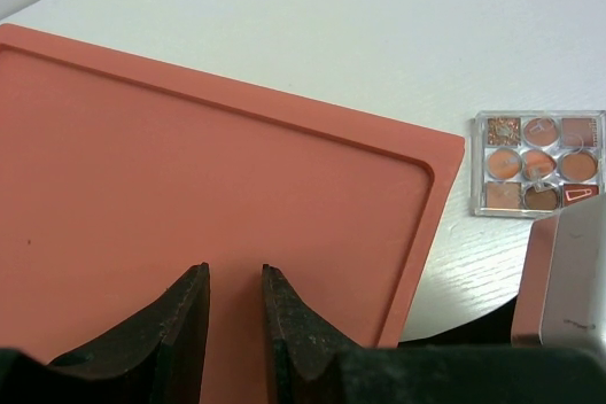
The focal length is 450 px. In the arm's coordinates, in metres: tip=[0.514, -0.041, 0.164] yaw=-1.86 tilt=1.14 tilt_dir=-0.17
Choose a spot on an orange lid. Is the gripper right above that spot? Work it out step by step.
Orange lid: at (172, 185)
Going straight down, the gripper lands at: (242, 278)
Error right in the picture ≈ -0.025 m
Error up in the picture ≈ 0.035 m
Picture right, in the arm's axes = (cos(yaw), sin(yaw)) = (cos(-1.86), sin(-1.86)) = (-0.285, -0.958)
Picture up, in the arm's axes = (-sin(yaw), cos(yaw)) = (0.958, -0.285)
Move = error right × picture right + error up × picture up = -0.025 × (-0.285, -0.958) + 0.035 × (0.958, -0.285) = (0.041, 0.014) m
Goal = tip + move = (0.514, -0.041) + (0.041, 0.014) = (0.555, -0.027) m
Length of the move = √(0.041² + 0.014²) = 0.043 m
Lined up (within 0.02 m)? 0.043 ≥ 0.02, so no
